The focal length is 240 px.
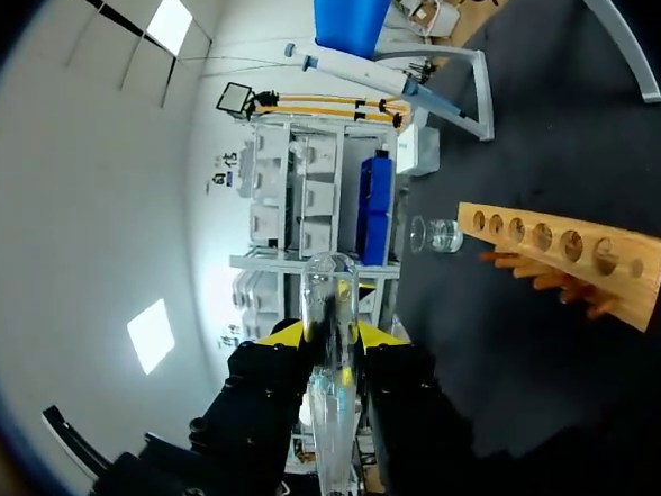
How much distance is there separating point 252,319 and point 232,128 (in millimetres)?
1958

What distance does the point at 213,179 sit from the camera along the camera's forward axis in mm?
2263

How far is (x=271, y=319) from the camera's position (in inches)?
82.09

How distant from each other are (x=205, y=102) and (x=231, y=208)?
1.317 metres

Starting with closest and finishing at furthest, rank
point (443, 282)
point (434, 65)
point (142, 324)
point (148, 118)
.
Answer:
point (443, 282)
point (148, 118)
point (142, 324)
point (434, 65)

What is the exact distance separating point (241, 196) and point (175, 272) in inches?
45.17

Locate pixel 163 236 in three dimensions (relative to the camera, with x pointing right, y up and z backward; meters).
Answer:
(-1.704, 0.094, -1.984)

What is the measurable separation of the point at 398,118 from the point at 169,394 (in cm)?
351.6

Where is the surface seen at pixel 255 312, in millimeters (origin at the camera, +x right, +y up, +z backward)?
(-685, -592, -2051)

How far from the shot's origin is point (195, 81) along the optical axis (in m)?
1.892

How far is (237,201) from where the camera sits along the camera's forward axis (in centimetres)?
231.7

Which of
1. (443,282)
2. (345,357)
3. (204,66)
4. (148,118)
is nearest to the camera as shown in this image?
(345,357)

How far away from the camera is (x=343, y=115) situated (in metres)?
1.509

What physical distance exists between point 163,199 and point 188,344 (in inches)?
70.40

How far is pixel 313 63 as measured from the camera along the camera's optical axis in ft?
0.672

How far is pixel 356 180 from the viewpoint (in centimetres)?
227.5

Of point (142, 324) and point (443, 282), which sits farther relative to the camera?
point (142, 324)

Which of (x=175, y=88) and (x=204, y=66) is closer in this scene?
(x=175, y=88)

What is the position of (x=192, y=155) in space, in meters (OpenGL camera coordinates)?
(-1.559, 1.018, -2.199)

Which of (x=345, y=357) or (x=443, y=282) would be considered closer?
(x=345, y=357)

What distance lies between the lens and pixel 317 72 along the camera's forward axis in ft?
6.492

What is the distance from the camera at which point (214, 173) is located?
88.57 inches

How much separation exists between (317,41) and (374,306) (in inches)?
79.29
